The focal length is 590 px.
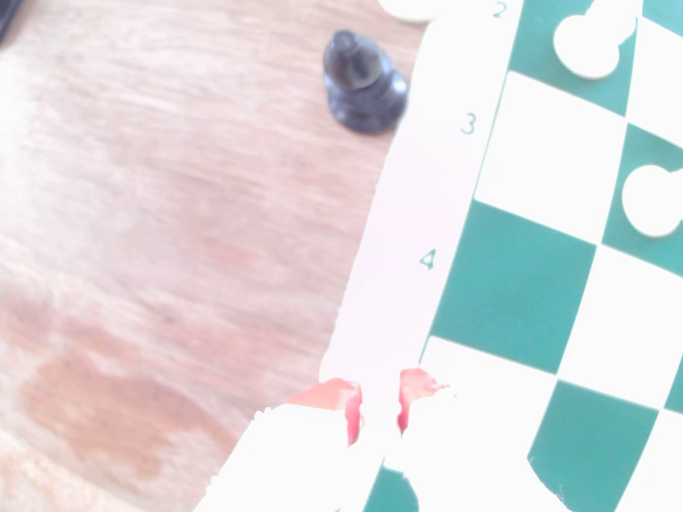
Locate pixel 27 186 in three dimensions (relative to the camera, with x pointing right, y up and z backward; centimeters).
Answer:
(-9.8, 2.2, -15.8)

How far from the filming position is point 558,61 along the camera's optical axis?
143mm

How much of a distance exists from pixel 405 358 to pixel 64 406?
0.341 feet

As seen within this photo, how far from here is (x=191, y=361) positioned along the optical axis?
15.3 cm

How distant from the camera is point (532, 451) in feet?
0.470

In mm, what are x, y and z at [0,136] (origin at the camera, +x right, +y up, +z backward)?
(-113, 40, -159)

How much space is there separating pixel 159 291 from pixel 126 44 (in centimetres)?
7.5

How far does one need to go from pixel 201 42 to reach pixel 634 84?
124mm

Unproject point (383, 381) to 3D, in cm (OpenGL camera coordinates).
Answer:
(1.1, -3.2, -14.7)

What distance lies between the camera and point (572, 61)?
0.140m

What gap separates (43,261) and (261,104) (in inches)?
3.19

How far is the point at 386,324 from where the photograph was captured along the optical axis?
5.78 inches

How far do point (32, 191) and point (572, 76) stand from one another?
0.162 metres

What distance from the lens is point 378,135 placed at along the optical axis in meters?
0.148

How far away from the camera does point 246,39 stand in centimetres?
15.1

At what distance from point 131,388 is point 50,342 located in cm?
3.1

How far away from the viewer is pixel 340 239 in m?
0.149

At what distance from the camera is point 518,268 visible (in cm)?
14.4
